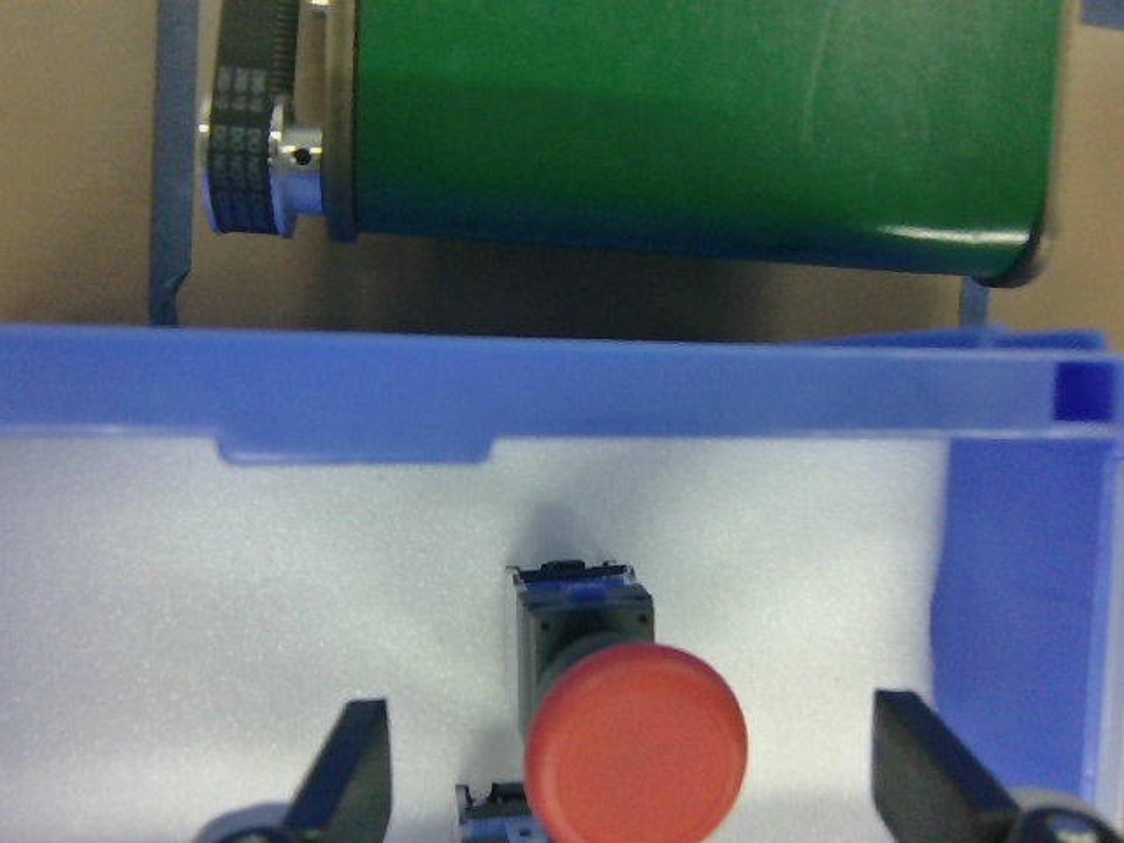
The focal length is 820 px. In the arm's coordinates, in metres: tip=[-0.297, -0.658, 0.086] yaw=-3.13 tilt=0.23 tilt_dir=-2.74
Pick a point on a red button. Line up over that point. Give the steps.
Red button: at (638, 745)
Spot straight below the gripper: (622, 711)
Error right in the picture ≈ 0.004 m
Error up in the picture ≈ -0.007 m
Picture right, in the arm's axes = (cos(yaw), sin(yaw)) = (cos(-3.13), sin(-3.13)) = (-1.000, -0.012)
Picture up, in the arm's axes = (-sin(yaw), cos(yaw)) = (0.012, -1.000)
Move = error right * picture right + error up * picture up = 0.004 * (-1.000, -0.012) + (-0.007) * (0.012, -1.000) = (-0.004, 0.007) m
Target = tip + move = (-0.297, -0.658) + (-0.004, 0.007) = (-0.301, -0.651) m
Distance to move = sqrt((-0.004)^2 + 0.007^2) = 0.008 m
Lined up before the move (within 0.02 m)? 0.008 < 0.02, so yes
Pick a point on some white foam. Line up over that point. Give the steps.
White foam: at (197, 606)
Spot straight below the gripper: (622, 711)
Error right in the picture ≈ -0.095 m
Error up in the picture ≈ 0.012 m
Picture right, in the arm's axes = (cos(yaw), sin(yaw)) = (cos(-3.13), sin(-3.13)) = (-1.000, -0.012)
Picture up, in the arm's axes = (-sin(yaw), cos(yaw)) = (0.012, -1.000)
Move = error right * picture right + error up * picture up = -0.095 * (-1.000, -0.012) + 0.012 * (0.012, -1.000) = (0.095, -0.011) m
Target = tip + move = (-0.297, -0.658) + (0.095, -0.011) = (-0.202, -0.669) m
Distance to move = sqrt(0.095^2 + (-0.011)^2) = 0.096 m
Lined up before the move (within 0.02 m)? 0.096 >= 0.02, so no
